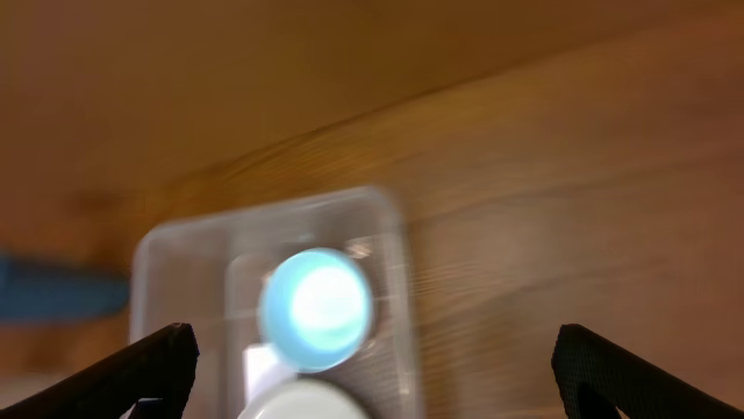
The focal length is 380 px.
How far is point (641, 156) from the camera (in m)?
0.393
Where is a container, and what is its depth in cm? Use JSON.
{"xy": [207, 257], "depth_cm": 47.4}
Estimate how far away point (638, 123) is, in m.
0.401
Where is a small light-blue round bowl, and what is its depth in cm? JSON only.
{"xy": [316, 309], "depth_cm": 43.1}
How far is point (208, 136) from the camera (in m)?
0.499
